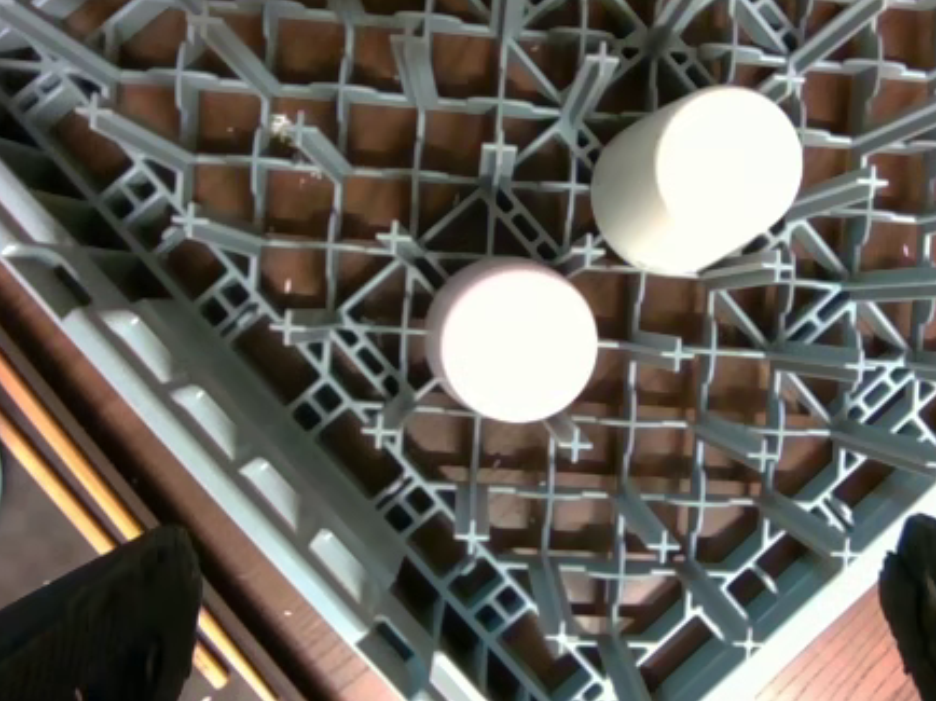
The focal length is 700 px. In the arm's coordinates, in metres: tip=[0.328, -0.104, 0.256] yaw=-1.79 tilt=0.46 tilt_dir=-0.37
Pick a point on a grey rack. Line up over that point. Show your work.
Grey rack: at (755, 18)
Going straight down, the gripper lands at: (495, 411)
Gap right in the image ≈ 0.127 m
Gap up in the image ≈ 0.195 m
Image right, in the arm's axes = (cos(yaw), sin(yaw)) = (cos(-1.79), sin(-1.79)) = (-0.217, -0.976)
Image up, in the arm's axes = (-sin(yaw), cos(yaw)) = (0.976, -0.217)
Move = gap right * image right + gap up * image up = 0.127 * (-0.217, -0.976) + 0.195 * (0.976, -0.217) = (0.163, -0.166) m
Target = tip + move = (0.328, -0.104) + (0.163, -0.166) = (0.491, -0.270) m
Length of the move = sqrt(0.163^2 + (-0.166)^2) = 0.233 m
Lined up already (within 0.02 m)? 0.233 >= 0.02, so no
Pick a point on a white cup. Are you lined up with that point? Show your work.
White cup: at (697, 171)
Going straight down, the gripper lands at: (495, 411)
Gap right in the image ≈ 0.073 m
Gap up in the image ≈ 0.097 m
Image right, in the arm's axes = (cos(yaw), sin(yaw)) = (cos(-1.79), sin(-1.79)) = (-0.217, -0.976)
Image up, in the arm's axes = (-sin(yaw), cos(yaw)) = (0.976, -0.217)
Move = gap right * image right + gap up * image up = 0.073 * (-0.217, -0.976) + 0.097 * (0.976, -0.217) = (0.079, -0.092) m
Target = tip + move = (0.328, -0.104) + (0.079, -0.092) = (0.407, -0.196) m
Length of the move = sqrt(0.079^2 + (-0.092)^2) = 0.121 m
Lined up (within 0.02 m)? 0.121 >= 0.02, so no
